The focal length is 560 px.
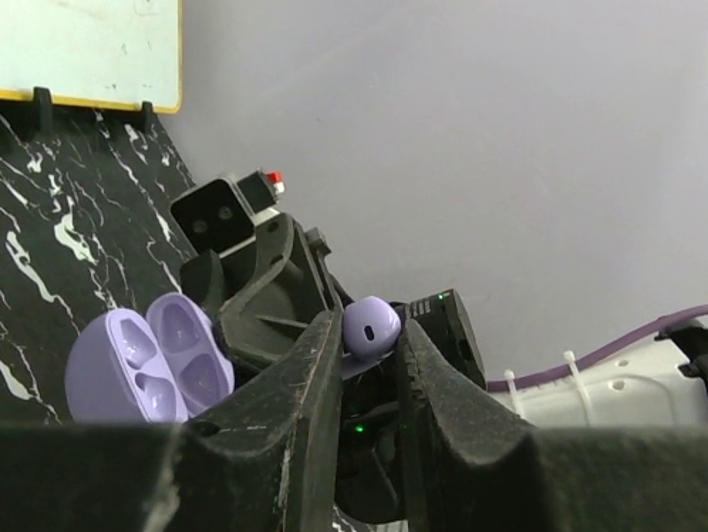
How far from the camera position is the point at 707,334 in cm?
35.1

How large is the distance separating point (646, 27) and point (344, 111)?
0.33 metres

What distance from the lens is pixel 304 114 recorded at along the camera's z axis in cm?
65.2

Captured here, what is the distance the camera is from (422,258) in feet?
2.17

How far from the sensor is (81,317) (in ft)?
1.28

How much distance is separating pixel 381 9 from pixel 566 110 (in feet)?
0.76

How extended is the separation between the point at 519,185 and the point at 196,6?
1.402ft

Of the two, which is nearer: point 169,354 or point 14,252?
point 169,354

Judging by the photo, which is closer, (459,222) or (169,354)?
(169,354)

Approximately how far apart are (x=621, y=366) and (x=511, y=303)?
0.31 m

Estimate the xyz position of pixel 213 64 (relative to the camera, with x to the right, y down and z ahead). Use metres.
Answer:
(-0.165, -0.238, 0.661)

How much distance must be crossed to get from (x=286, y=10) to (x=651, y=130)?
0.42 metres

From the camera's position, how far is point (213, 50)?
2.157 feet

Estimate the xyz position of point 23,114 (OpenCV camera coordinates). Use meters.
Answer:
(-0.251, -0.115, 0.428)

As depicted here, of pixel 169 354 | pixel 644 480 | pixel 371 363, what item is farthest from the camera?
pixel 169 354

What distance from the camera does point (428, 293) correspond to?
2.200 ft

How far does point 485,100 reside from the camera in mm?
608

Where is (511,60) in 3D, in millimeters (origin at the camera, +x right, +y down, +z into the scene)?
(170, -222, 593)

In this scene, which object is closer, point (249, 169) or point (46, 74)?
point (46, 74)

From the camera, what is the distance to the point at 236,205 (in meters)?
0.33

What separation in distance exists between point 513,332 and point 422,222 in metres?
0.17

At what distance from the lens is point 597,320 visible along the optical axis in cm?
63.5

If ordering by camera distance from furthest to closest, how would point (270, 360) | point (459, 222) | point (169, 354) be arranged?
point (459, 222) → point (270, 360) → point (169, 354)
